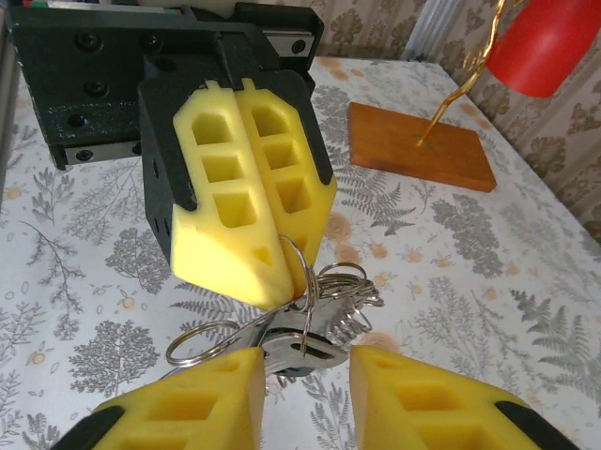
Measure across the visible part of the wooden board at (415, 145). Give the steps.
Real size ≈ 21.3 cm
Edge pixels: (349, 132), (488, 161)
Size in pixels = √((488 - 349)² + (161 - 132)²) = 142 px
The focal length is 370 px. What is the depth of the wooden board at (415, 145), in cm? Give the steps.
Distance = focal length × real size / size in pixels = 370 × 21.3 / 142 = 55.5 cm
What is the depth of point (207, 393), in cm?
7.0
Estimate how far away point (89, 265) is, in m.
0.326
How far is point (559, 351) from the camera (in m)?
0.388
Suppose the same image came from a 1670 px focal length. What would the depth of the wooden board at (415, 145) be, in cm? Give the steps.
Distance = focal length × real size / size in pixels = 1670 × 21.3 / 142 = 250.5 cm
